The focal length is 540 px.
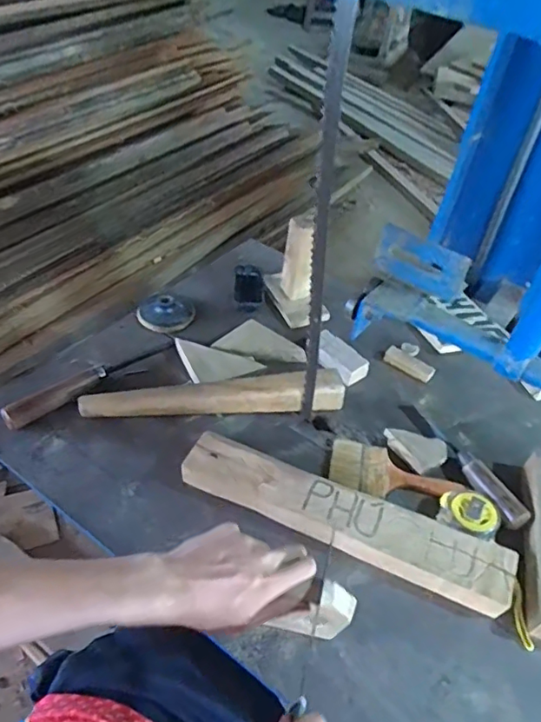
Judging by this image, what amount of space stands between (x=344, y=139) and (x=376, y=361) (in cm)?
193.1

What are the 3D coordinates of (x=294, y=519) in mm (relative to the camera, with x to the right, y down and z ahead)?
(29, 189, 625)

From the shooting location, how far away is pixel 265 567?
448mm

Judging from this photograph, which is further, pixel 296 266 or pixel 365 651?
pixel 296 266

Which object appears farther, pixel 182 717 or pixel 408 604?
pixel 408 604

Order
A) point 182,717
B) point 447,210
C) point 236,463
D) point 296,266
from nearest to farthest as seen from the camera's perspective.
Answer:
point 182,717, point 236,463, point 296,266, point 447,210

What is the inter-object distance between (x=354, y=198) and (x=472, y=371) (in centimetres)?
188.2

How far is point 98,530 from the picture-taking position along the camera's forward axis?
2.038ft

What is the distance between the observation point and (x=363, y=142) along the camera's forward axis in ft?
8.302

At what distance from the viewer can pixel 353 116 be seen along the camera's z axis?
2.632 metres

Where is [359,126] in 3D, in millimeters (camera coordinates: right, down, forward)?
(398, -1035, 2651)

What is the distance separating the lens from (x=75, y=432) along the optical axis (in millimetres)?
705

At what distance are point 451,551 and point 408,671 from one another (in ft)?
0.458

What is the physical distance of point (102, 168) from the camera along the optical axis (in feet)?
5.659

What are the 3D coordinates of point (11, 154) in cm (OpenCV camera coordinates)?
(-70.3, -54.8, 153.3)

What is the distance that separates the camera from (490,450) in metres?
0.767

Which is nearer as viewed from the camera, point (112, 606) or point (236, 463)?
point (112, 606)

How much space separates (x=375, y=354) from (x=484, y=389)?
17.3 centimetres

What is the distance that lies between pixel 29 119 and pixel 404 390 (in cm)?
133.2

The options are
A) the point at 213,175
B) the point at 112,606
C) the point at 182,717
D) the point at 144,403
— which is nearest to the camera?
the point at 112,606

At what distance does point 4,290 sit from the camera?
4.976ft

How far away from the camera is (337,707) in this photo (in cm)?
49.3

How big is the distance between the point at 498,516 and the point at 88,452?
0.519 metres
